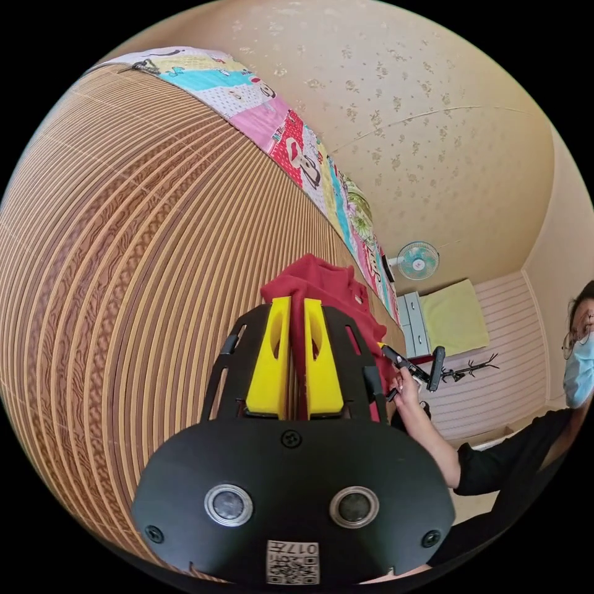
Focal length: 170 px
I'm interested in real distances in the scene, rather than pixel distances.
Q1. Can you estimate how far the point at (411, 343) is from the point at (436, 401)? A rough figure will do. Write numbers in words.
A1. One hundred thirteen centimetres.

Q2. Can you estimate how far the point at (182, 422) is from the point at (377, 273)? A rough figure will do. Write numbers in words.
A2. One hundred ten centimetres.

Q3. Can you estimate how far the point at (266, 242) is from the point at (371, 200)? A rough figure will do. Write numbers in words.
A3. One hundred thirty-nine centimetres.

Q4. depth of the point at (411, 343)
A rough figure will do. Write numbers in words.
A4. Two hundred twenty-three centimetres.

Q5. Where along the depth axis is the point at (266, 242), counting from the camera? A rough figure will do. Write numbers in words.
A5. Twenty-three centimetres.

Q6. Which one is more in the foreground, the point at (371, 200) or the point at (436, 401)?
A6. The point at (371, 200).

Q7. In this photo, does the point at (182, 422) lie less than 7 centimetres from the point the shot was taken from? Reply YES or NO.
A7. NO.

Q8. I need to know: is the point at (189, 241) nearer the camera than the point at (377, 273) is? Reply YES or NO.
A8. YES.

